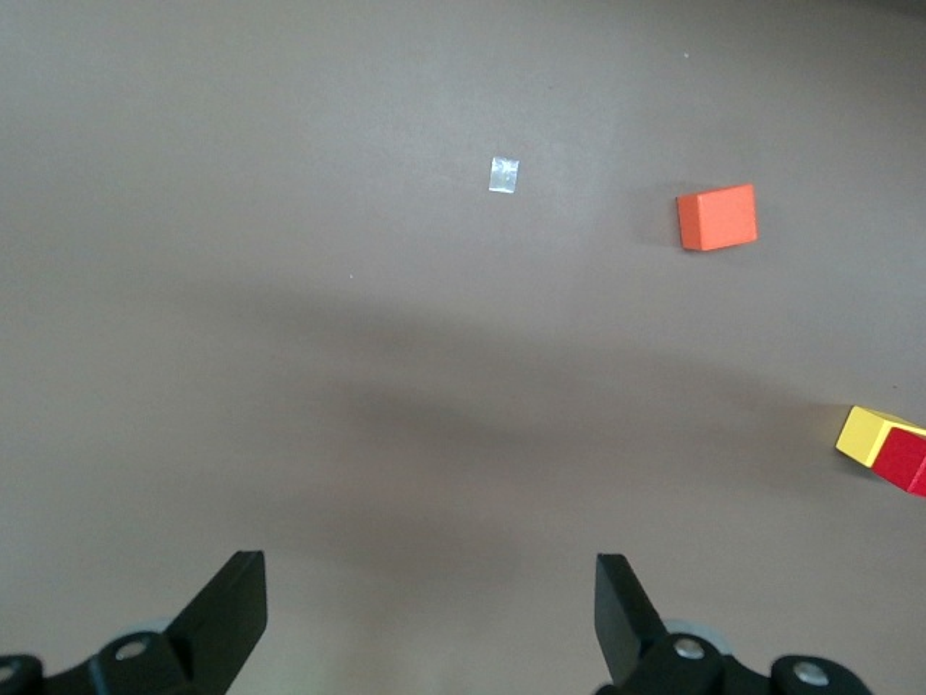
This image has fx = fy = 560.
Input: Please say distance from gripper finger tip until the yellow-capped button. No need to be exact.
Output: I can't answer that: there isn't a yellow-capped button in the photo.
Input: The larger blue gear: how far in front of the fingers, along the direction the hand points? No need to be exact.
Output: I'd need a view that shows the larger blue gear, and this one doesn't.
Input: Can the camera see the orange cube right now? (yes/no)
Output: Yes.
